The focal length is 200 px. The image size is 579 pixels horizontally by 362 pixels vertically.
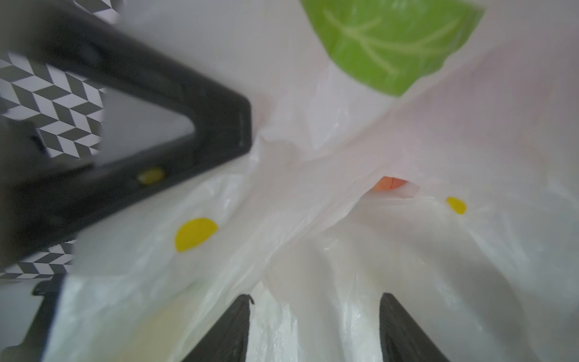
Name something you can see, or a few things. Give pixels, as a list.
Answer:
- reddish fruit (390,184)

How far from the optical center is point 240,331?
0.079 m

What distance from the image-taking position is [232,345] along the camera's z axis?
0.238ft

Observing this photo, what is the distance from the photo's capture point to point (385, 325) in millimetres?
85

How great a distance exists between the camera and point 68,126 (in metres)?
0.425

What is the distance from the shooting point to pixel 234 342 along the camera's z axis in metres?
0.074

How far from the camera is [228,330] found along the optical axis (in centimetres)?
7.0

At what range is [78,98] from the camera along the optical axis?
408mm
